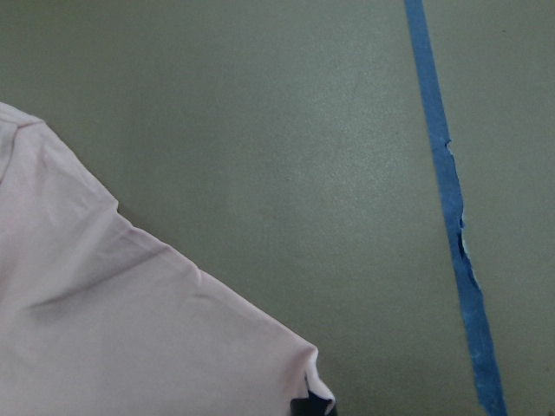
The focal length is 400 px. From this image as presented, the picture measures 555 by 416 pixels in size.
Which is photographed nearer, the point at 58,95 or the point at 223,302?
the point at 223,302

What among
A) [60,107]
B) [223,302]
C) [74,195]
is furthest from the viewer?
[60,107]

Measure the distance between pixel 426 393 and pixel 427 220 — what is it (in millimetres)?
73

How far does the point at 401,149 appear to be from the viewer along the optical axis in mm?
198

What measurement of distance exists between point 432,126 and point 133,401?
18.6 centimetres

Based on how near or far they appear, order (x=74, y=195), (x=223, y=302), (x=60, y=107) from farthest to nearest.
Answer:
(x=60, y=107) > (x=74, y=195) > (x=223, y=302)

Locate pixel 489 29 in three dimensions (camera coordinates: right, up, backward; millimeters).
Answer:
(117, 99, -222)

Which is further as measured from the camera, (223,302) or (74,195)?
(74,195)

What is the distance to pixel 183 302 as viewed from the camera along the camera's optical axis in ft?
0.578

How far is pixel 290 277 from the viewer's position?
0.178m

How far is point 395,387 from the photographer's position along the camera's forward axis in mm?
161

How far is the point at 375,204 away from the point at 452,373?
7.7 centimetres

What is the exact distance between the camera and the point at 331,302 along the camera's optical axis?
6.84 inches

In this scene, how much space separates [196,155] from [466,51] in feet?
0.512

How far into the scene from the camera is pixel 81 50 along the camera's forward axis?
0.230 m

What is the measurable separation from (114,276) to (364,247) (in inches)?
4.50

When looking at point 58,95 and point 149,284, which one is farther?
point 58,95

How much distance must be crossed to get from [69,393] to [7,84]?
0.171 meters

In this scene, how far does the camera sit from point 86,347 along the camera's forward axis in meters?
0.171

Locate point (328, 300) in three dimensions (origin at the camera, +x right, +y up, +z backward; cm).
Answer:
(2.2, -4.1, -17.4)

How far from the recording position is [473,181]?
0.191 m

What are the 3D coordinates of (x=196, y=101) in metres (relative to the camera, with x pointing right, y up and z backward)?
(-0.044, 0.056, -0.214)

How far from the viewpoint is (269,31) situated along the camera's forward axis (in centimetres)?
22.9
